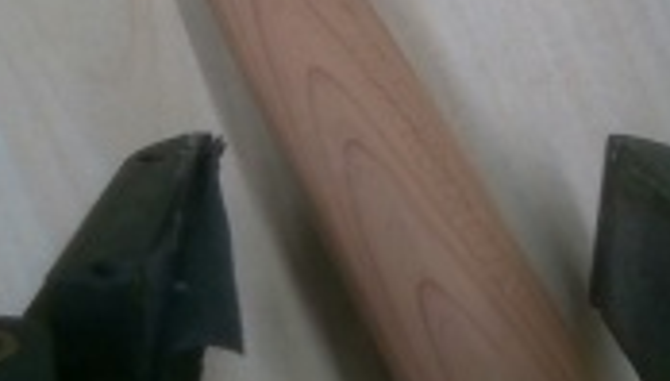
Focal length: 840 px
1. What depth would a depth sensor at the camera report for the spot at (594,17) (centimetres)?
12.1
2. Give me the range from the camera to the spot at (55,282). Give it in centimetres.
6.8
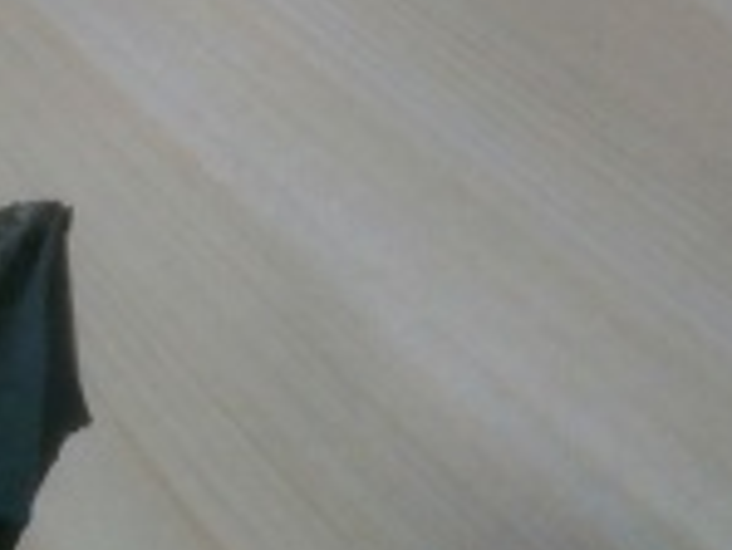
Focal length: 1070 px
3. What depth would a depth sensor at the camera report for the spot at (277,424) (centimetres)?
14.9
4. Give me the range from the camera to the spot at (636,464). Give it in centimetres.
14.2
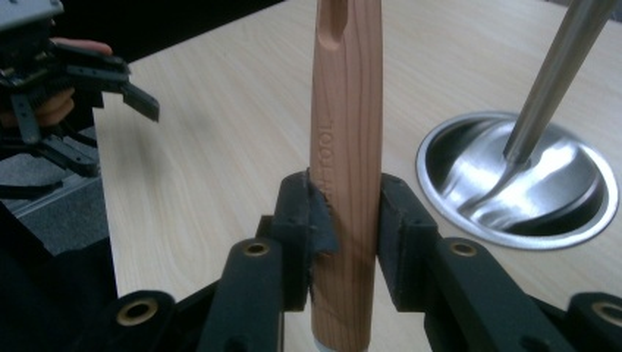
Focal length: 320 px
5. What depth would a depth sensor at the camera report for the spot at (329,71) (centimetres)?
7.5
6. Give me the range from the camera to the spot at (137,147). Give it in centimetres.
36.0
